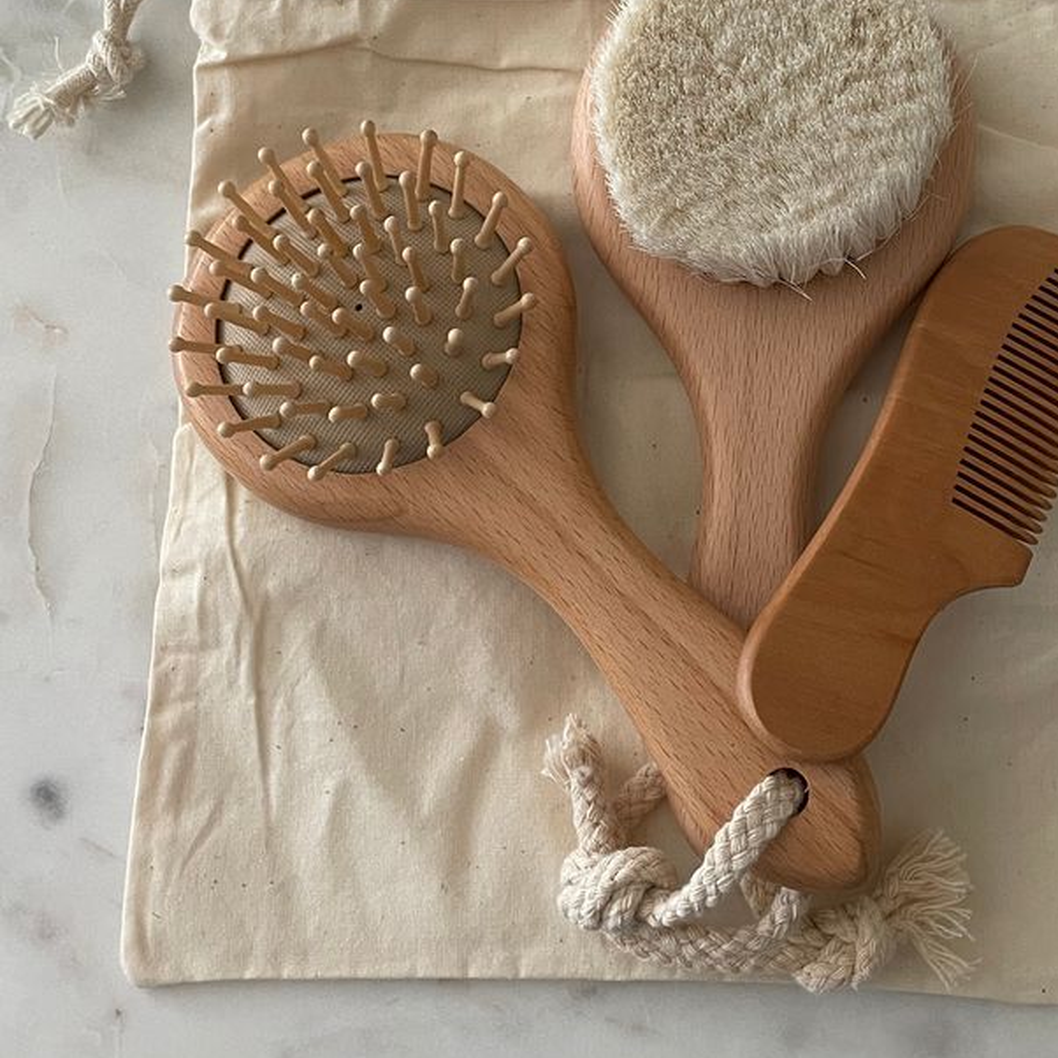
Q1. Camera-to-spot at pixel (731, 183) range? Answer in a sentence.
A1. Its depth is about 36.6 centimetres.

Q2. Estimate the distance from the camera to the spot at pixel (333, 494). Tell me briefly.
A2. Maybe 37.2 centimetres.

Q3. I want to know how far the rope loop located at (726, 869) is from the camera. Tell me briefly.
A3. 35.1 centimetres from the camera.

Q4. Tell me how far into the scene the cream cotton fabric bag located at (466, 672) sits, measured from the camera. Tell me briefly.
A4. Somewhere near 38.4 centimetres.

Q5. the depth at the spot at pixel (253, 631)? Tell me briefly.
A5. Approximately 38.6 centimetres.

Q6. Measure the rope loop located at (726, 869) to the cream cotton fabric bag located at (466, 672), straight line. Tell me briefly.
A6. Somewhere around 5.8 centimetres.

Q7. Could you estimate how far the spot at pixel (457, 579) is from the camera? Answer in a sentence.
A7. That's 38.6 centimetres.

